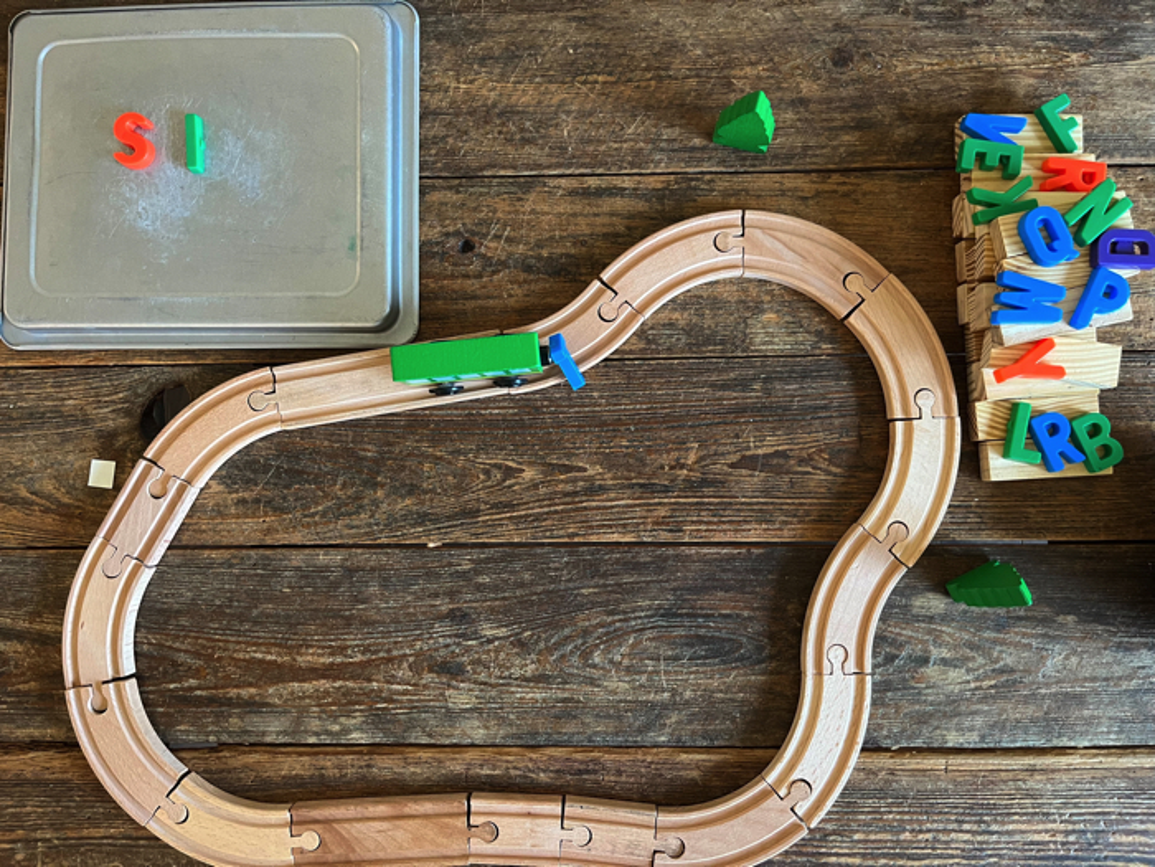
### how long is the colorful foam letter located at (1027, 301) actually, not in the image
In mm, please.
38 millimeters.

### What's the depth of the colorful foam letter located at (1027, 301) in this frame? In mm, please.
571 millimeters.

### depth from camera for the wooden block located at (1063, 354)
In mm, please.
582 millimeters.

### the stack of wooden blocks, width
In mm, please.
91 millimeters.

